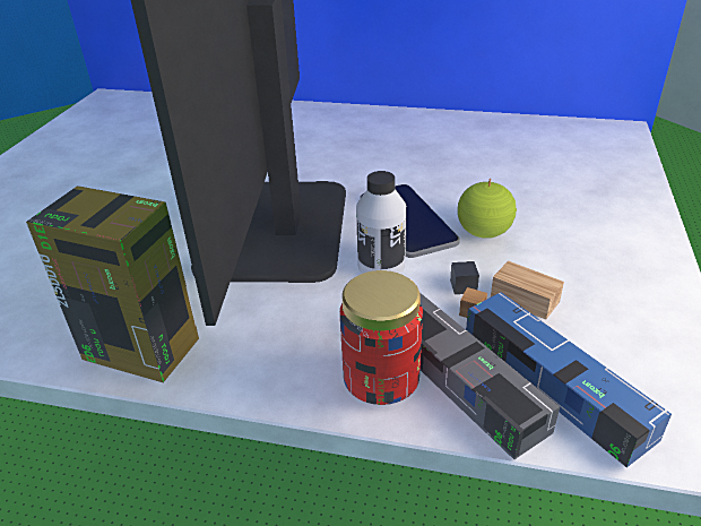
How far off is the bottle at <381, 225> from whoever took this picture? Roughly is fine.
662 millimetres.
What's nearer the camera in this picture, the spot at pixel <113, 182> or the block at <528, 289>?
The block at <528, 289>.
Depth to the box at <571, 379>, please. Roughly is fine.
529 millimetres.
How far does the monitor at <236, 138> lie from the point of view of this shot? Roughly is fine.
579 millimetres.
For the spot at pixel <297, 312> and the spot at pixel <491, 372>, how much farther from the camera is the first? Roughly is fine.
126 millimetres.
